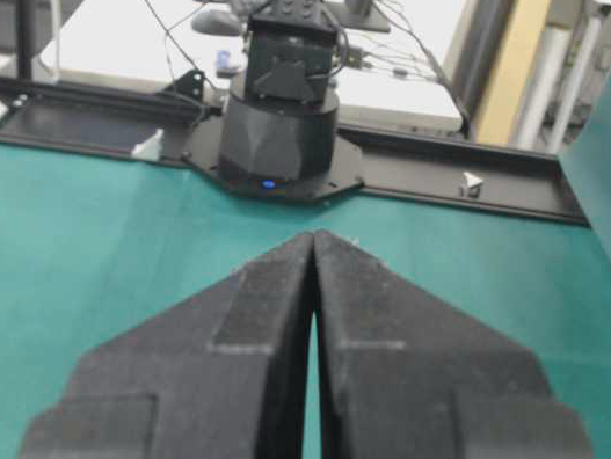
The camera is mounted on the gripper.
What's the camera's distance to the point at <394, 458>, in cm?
It's 7.7 cm away.
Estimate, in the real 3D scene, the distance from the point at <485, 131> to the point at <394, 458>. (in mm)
About 2032 mm apart.
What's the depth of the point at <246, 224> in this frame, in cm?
Depth: 73.2 cm.
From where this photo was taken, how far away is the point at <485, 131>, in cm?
Looks like 203.2 cm.
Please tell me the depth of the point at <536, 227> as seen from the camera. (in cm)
Maybe 81.0 cm.
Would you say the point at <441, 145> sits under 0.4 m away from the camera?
no
